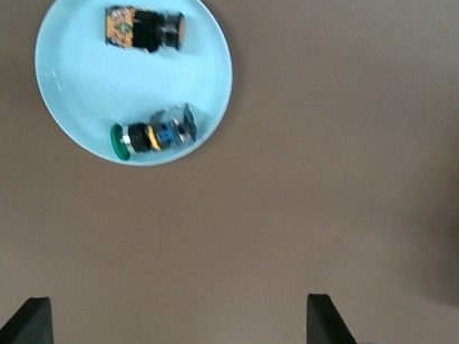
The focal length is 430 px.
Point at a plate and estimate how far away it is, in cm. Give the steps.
Location: (96, 85)
Endpoints: (36, 67), (231, 67)
Apparent span = 231 - 36 = 195 px
Actual span: about 18.5 cm
Depth = focal length * actual span / apparent span = 430 * 18.5 / 195 = 40.8 cm
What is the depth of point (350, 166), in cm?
44.7
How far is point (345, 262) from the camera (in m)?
0.490
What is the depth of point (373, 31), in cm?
39.7
